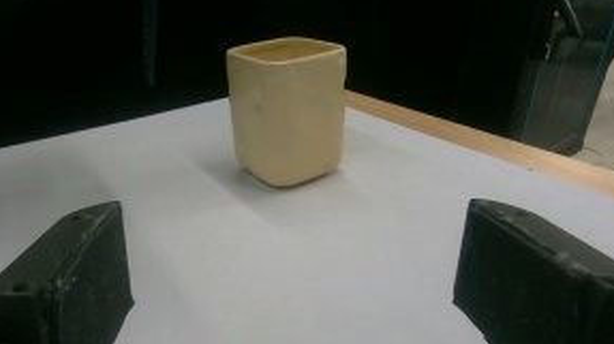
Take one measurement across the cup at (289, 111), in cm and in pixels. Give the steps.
True span ≈ 9.6 cm
Endpoints: (232, 111), (343, 111)
Span in pixels = 343 - 232 = 111 px
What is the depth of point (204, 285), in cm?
31.1
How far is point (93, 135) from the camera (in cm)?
57.4
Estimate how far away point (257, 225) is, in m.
0.370
